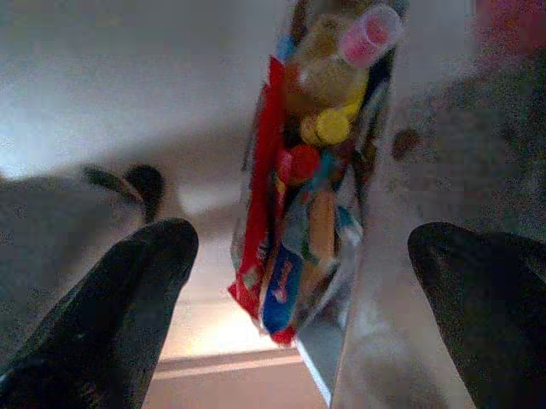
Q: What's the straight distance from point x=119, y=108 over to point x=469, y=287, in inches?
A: 23 in
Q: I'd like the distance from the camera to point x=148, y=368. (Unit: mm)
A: 76 mm
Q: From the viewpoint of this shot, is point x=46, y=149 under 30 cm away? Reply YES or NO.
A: NO
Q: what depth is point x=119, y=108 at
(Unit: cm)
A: 55 cm
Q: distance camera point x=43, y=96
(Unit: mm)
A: 533 mm
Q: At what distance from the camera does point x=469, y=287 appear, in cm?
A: 7 cm
